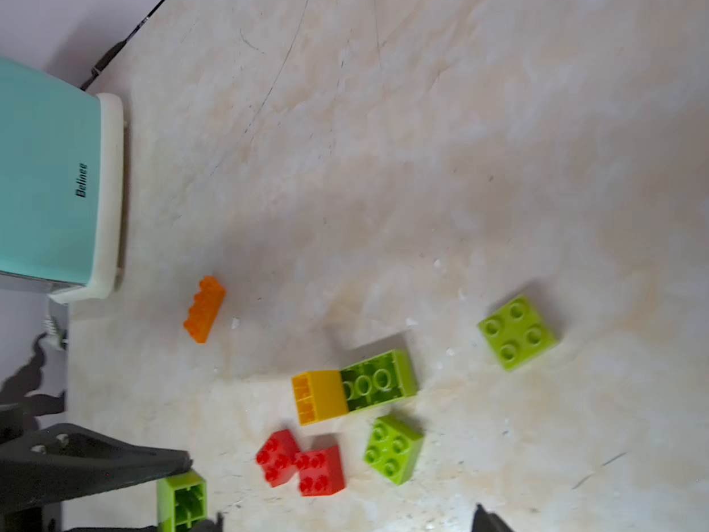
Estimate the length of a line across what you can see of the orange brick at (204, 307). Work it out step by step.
Physical size ≈ 6.6 cm
Opposite edges: (192, 338), (216, 279)
Size in pixels = √((216 − 192)² + (338 − 279)²) = 64 px
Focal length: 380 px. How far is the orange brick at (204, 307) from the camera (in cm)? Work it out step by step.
Distance = focal length × physical size ÷ size in pixels = 380 × 6.6 ÷ 64 = 39.2 cm
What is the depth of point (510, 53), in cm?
25.2
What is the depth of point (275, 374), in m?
0.359
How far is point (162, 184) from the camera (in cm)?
49.9
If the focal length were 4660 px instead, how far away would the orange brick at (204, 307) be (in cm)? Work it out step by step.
Distance = focal length × physical size ÷ size in pixels = 4660 × 6.6 ÷ 64 = 480.6 cm
